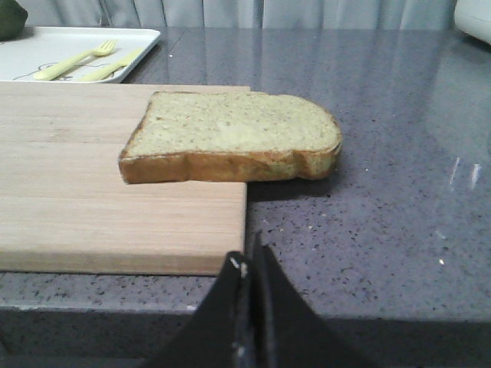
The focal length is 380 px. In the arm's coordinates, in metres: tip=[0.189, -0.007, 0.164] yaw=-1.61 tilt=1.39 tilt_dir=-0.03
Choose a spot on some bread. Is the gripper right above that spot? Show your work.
Bread: pixel (234, 134)
Where the gripper would land: below the image
Error right in the image ≈ -0.011 m
Error up in the image ≈ 0.149 m
Image right, in the arm's axes = (cos(yaw), sin(yaw)) = (cos(-1.61), sin(-1.61)) = (-0.039, -0.999)
Image up, in the arm's axes = (-sin(yaw), cos(yaw)) = (0.999, -0.039)
Move = error right × image right + error up × image up = -0.011 × (-0.039, -0.999) + 0.149 × (0.999, -0.039) = (0.149, 0.005) m
Target = tip + move = (0.189, -0.007) + (0.149, 0.005) = (0.338, -0.002) m
Length of the move = √(0.149² + 0.005²) = 0.149 m
Lined up (within 0.02 m)? 0.149 ≥ 0.02, so no
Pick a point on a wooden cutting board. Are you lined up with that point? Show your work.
Wooden cutting board: pixel (93, 192)
Where the gripper would land: below the image
Error right in the image ≈ -0.093 m
Error up in the image ≈ 0.103 m
Image right, in the arm's axes = (cos(yaw), sin(yaw)) = (cos(-1.61), sin(-1.61)) = (-0.039, -0.999)
Image up, in the arm's axes = (-sin(yaw), cos(yaw)) = (0.999, -0.039)
Move = error right × image right + error up × image up = -0.093 × (-0.039, -0.999) + 0.103 × (0.999, -0.039) = (0.107, 0.089) m
Target = tip + move = (0.189, -0.007) + (0.107, 0.089) = (0.296, 0.082) m
Length of the move = √(0.107² + 0.089²) = 0.139 m
Lined up (within 0.02 m)? 0.139 ≥ 0.02, so no
